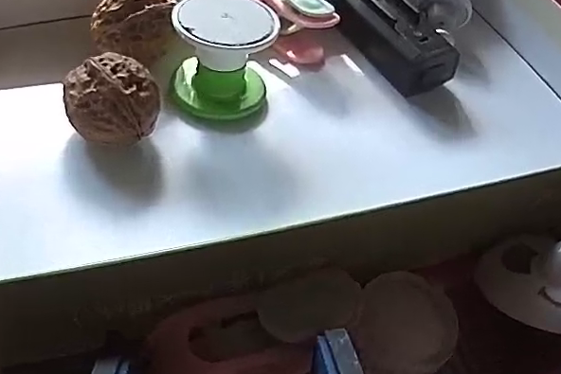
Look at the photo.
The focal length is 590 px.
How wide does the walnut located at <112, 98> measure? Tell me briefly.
A grasp on the walnut located at <112, 98> requires a jaw opening of about 0.029 meters.
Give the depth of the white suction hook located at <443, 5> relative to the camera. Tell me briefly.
In camera coordinates, the white suction hook located at <443, 5> has a depth of 0.235 meters.
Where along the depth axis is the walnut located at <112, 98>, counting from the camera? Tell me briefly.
The camera is separated from the walnut located at <112, 98> by 0.164 meters.
